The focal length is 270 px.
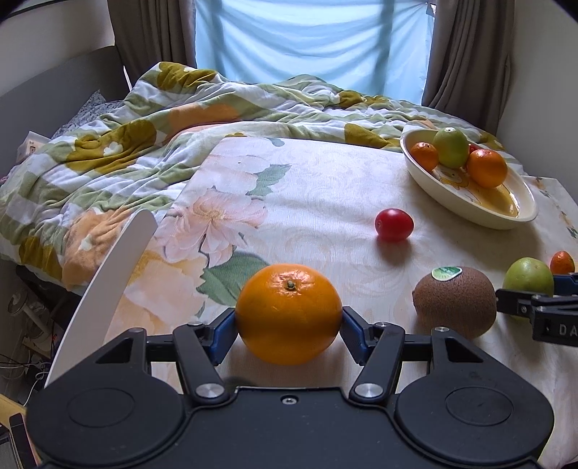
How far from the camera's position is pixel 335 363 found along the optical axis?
149 mm

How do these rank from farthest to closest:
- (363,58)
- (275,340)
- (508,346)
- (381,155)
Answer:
1. (363,58)
2. (381,155)
3. (508,346)
4. (275,340)

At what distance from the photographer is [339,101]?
3.120 feet

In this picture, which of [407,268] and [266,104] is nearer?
[407,268]

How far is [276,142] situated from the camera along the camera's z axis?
1.083 ft

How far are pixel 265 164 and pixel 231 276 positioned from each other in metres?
0.155

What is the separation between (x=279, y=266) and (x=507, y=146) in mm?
1454

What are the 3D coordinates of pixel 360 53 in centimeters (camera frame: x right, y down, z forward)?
(37.3, -105.3, 110.1)

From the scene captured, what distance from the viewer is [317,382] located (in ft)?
0.462

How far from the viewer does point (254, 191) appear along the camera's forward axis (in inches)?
10.10

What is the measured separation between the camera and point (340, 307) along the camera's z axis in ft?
0.430

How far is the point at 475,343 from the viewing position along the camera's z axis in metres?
0.150

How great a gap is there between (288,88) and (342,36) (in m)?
0.504

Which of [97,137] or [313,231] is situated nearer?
[313,231]

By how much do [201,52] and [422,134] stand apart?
4.617 ft

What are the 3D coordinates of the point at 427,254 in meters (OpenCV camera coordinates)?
(0.116, 0.002, 0.206)

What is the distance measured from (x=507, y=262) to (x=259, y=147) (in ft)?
1.028

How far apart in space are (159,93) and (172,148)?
0.366 m

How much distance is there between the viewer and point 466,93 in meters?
0.998

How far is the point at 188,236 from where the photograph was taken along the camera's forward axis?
0.703 ft

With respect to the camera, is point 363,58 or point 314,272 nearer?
point 314,272

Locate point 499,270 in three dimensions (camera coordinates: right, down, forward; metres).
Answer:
(0.193, 0.017, 0.193)

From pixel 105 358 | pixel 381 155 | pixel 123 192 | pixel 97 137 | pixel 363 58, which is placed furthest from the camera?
pixel 363 58
